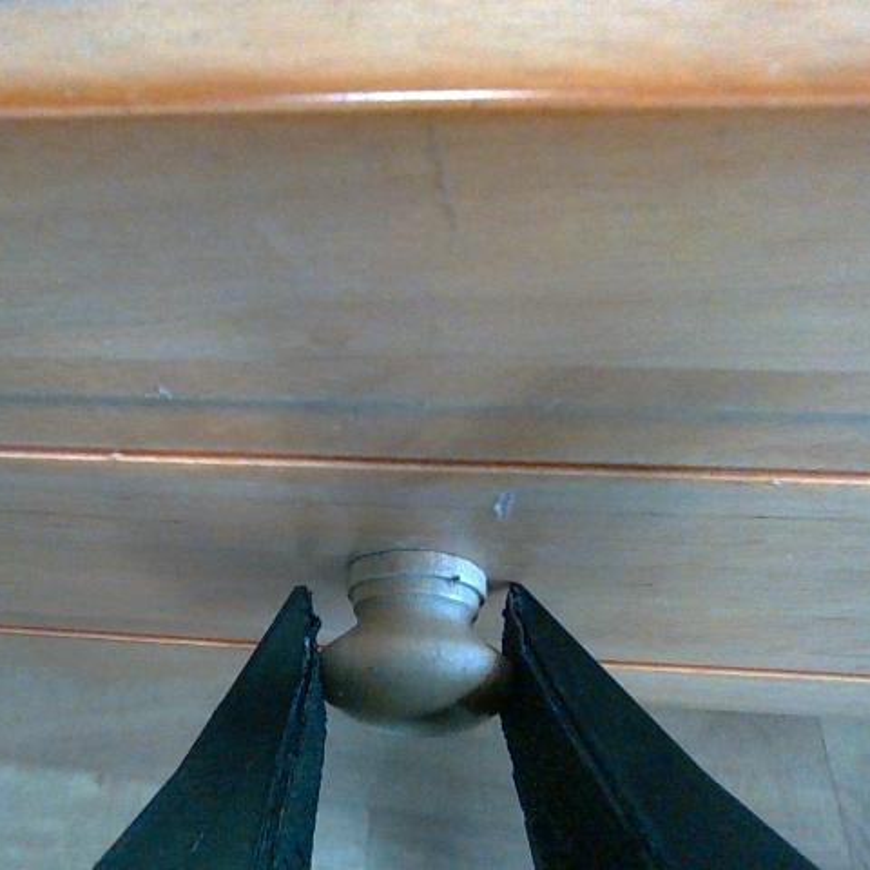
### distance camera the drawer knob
8.5 cm

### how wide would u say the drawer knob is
1.9 cm

